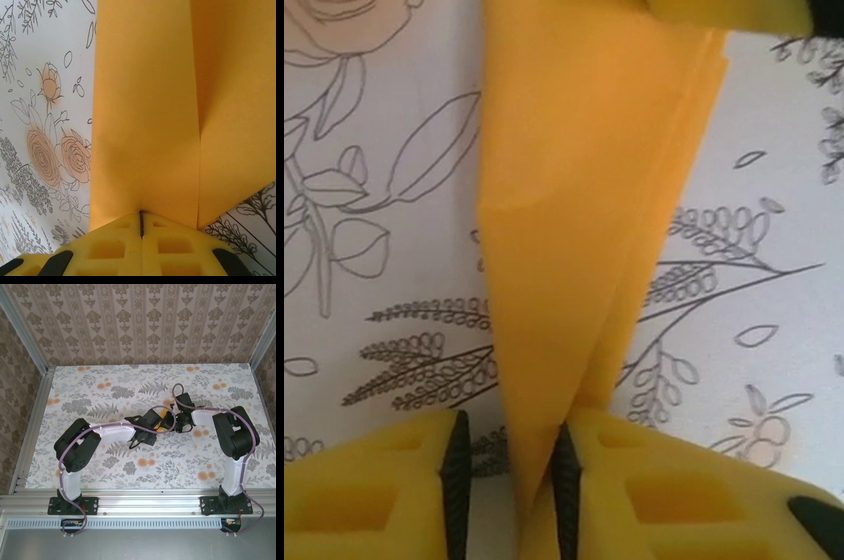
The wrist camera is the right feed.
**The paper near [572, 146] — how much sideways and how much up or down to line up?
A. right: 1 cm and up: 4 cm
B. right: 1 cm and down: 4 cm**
A.

